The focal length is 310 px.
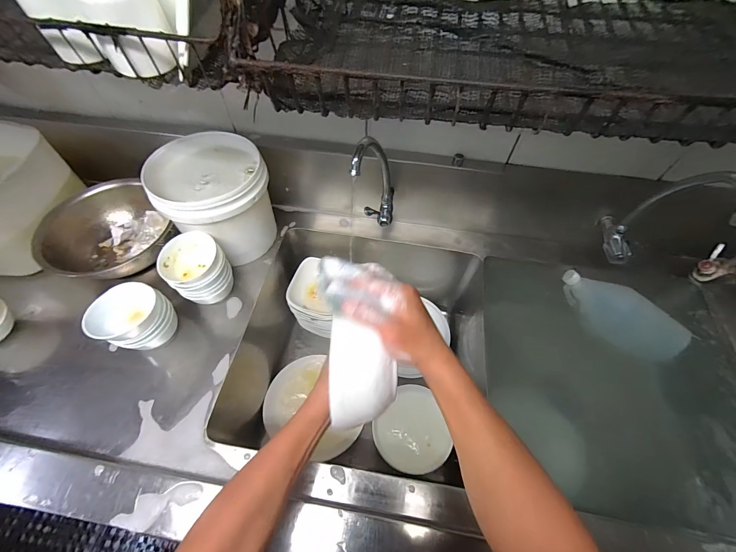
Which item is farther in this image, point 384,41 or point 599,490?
point 599,490

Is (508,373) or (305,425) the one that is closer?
(305,425)

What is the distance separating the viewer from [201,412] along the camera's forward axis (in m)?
0.55

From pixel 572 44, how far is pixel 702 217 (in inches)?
21.73

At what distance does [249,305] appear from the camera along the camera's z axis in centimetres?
66.6

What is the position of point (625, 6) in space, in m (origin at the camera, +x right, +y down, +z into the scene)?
(0.321, -0.336, 0.392)

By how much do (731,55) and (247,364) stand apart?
2.748 feet

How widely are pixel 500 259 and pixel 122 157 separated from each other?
40.32 inches

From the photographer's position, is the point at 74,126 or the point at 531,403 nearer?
the point at 531,403

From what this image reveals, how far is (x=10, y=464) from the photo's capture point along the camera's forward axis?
48.6 cm

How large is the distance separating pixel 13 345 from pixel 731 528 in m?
1.30

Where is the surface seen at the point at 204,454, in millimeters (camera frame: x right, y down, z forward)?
(-267, 291, 512)

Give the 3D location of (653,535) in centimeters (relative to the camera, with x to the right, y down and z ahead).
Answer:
(42.4, 38.5, 46.7)

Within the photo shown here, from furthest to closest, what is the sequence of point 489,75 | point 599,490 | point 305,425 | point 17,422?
point 599,490
point 17,422
point 305,425
point 489,75

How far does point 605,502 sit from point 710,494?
0.490ft

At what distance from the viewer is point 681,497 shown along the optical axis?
0.52 meters

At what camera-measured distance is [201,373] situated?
0.59 metres

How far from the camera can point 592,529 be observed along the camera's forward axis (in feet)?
1.55

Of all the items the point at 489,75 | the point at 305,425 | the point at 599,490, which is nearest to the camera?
the point at 489,75

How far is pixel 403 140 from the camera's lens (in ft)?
2.14

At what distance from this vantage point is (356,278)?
1.115 feet

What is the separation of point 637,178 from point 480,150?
33.7 cm

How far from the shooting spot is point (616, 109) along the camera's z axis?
25.8 cm
